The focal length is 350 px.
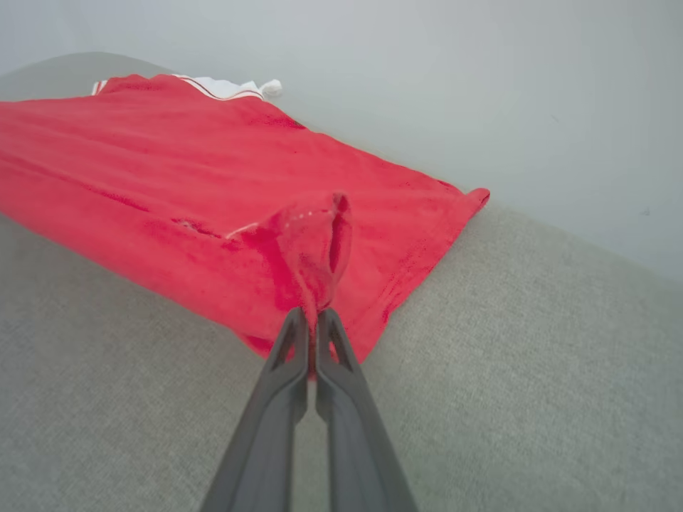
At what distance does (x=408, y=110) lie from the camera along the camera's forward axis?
52.0 centimetres

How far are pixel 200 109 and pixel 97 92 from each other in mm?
139

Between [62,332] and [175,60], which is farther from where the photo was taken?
[175,60]

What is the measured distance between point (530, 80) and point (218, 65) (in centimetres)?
50.4

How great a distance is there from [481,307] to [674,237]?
15.60 inches

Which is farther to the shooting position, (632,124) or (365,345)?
(632,124)

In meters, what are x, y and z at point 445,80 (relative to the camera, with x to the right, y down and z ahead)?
(0.135, -0.232, 0.474)

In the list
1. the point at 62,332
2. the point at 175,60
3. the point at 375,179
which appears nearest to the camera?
the point at 62,332

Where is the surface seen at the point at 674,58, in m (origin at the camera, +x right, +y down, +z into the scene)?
(0.333, -0.198, 0.365)

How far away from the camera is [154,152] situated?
0.279 meters

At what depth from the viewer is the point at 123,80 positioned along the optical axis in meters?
0.382

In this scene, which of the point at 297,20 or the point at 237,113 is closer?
the point at 237,113

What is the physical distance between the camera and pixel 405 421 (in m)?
0.196

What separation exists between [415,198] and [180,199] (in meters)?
0.178

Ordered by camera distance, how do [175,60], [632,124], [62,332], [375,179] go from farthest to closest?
[175,60]
[632,124]
[375,179]
[62,332]

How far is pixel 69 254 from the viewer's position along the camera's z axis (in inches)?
9.33

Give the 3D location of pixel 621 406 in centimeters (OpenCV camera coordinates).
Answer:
(16.9, 9.1, 22.4)

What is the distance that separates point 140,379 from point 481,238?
0.883ft

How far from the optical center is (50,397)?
0.596ft

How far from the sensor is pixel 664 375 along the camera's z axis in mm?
246

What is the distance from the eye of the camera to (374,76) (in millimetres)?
511

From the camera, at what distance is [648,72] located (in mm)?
382

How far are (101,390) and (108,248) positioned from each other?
0.081 m
